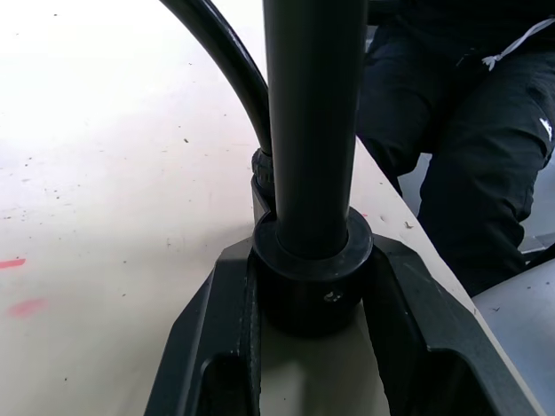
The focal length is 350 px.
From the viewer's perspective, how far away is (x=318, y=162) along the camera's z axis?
6.2 cm

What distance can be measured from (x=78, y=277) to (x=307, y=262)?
0.231 feet

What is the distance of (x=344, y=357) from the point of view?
0.288 ft

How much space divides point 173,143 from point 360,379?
4.59 inches

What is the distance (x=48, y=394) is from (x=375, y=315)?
7.6 cm

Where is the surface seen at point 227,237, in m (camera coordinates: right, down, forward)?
(-0.016, 0.009, 0.114)

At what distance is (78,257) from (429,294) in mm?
98

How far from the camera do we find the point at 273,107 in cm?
6.1

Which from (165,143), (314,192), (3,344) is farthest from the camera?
(165,143)

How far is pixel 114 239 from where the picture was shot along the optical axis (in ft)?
0.366

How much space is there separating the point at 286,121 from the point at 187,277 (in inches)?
2.40

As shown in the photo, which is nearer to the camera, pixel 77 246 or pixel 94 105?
pixel 77 246

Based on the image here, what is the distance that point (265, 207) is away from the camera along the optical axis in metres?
0.089

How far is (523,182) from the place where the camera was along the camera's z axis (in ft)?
1.568

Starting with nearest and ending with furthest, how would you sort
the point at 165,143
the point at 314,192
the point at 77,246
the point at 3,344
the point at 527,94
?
the point at 314,192
the point at 3,344
the point at 77,246
the point at 165,143
the point at 527,94

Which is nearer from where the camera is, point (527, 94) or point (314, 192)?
point (314, 192)

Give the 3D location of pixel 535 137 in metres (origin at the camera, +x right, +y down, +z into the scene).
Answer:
(0.374, -0.103, 0.504)

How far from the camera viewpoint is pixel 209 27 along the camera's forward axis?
70 mm

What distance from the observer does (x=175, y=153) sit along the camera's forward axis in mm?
147

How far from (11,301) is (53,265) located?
0.045 ft

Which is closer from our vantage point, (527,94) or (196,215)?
(196,215)

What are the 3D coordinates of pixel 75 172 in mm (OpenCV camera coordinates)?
(-79, -14, 135)

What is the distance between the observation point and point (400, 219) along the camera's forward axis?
0.124 metres
